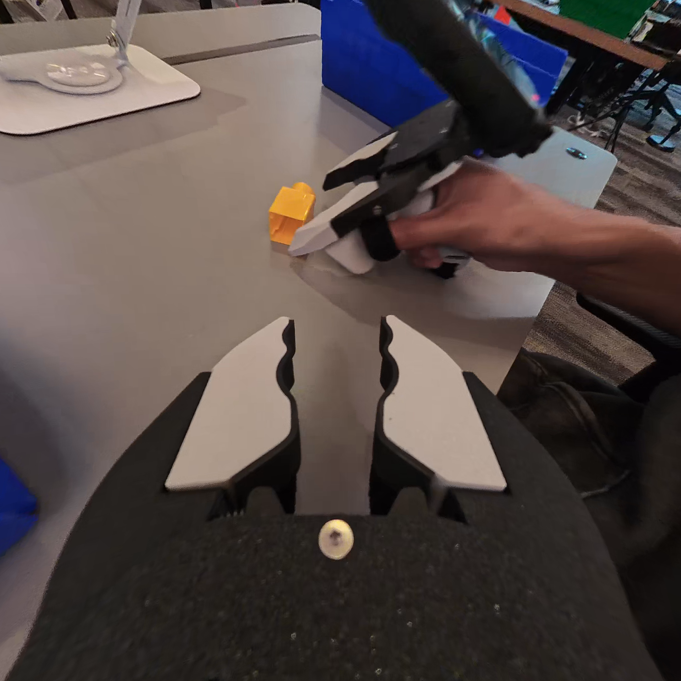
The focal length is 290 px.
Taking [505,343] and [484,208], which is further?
[505,343]

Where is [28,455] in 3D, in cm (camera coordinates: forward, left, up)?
(15.5, 16.9, -6.2)

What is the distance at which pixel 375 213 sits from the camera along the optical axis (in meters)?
0.190

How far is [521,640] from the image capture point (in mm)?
39

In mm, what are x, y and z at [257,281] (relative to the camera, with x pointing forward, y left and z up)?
(239, 69, 50)

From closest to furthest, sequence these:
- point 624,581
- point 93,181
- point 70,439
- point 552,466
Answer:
point 552,466, point 70,439, point 624,581, point 93,181

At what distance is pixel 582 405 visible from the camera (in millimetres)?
292

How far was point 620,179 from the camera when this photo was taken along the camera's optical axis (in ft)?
7.057

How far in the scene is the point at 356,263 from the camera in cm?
23.9

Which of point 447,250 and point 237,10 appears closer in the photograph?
point 447,250

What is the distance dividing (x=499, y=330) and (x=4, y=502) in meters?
0.323

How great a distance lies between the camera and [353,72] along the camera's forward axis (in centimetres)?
40.4

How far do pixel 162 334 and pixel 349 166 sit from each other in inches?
8.31

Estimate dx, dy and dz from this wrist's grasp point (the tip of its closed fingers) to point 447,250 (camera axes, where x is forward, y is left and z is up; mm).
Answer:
(95, -90, 66)

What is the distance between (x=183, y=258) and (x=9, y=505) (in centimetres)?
18.2

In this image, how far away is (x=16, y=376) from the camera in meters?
0.173

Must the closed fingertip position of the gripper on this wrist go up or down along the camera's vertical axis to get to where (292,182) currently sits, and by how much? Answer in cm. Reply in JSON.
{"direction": "up", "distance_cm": 16.5}

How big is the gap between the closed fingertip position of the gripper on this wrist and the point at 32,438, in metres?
0.183

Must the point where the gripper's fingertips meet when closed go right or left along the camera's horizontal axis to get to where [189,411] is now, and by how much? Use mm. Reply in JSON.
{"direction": "left", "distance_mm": 40}

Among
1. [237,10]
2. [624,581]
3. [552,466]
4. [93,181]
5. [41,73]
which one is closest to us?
[552,466]

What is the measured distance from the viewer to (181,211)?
0.265 meters

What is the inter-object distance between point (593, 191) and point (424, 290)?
37.4 centimetres

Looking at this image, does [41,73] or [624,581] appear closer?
[624,581]

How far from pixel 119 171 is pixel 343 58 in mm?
340

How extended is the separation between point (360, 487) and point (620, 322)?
371 mm

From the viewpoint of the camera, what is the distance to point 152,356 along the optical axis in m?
0.193

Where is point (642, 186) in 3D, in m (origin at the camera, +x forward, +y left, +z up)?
(2.161, -2.288, 1.169)
